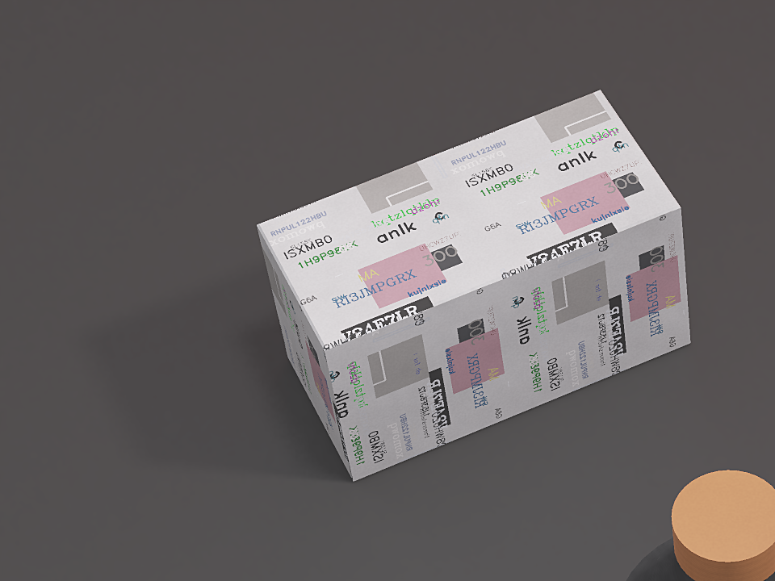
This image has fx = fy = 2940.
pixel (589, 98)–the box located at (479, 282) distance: 3.5 in
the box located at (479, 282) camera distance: 37.9 in
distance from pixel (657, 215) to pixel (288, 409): 6.0 in
